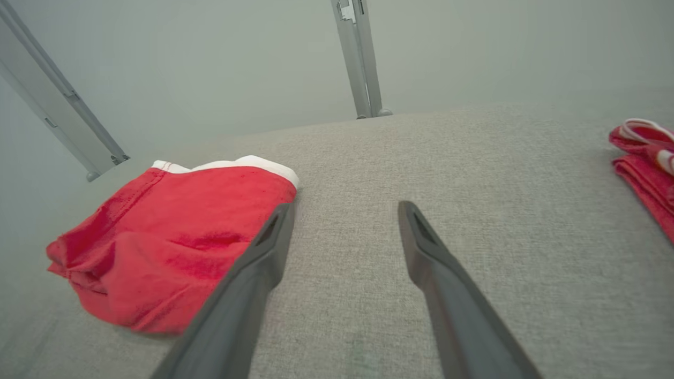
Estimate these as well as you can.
From the lens, pixel (552, 234) is about 17cm away.
Of pixel (382, 70) and pixel (386, 143), nearest the camera position is pixel (386, 143).
Pixel (382, 70) lies at a distance from pixel (552, 234) of about 59cm.
Of pixel (462, 136) and pixel (571, 82), the shallower in depth is pixel (462, 136).
The depth at pixel (203, 262) is 17cm.
